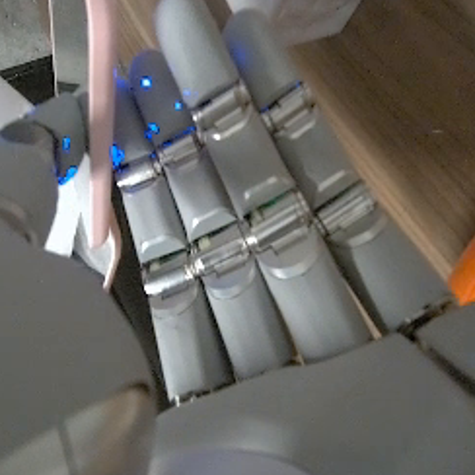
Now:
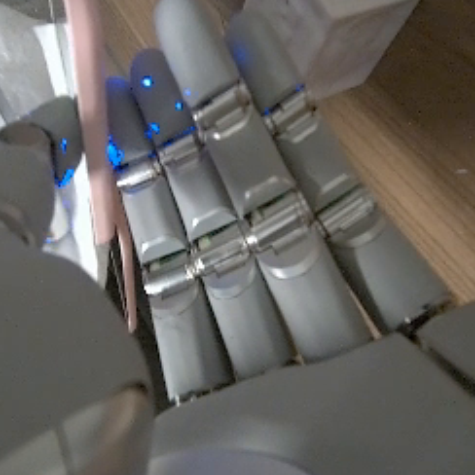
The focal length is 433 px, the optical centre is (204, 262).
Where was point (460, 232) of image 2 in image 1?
[431, 198]
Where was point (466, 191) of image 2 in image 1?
[439, 153]
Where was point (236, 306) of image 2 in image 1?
moved
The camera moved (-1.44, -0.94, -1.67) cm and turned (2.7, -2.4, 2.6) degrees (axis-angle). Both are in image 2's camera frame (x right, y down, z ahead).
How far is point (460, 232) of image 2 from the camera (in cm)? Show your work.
Match in image 1: (431, 198)
Lens distortion: small, but non-square pixels can throw off triangulation
Estimated depth: about 22.1 cm
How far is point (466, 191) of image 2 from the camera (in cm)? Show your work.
Match in image 1: (439, 153)
Lens distortion: small, but non-square pixels can throw off triangulation
Estimated depth: about 21.0 cm
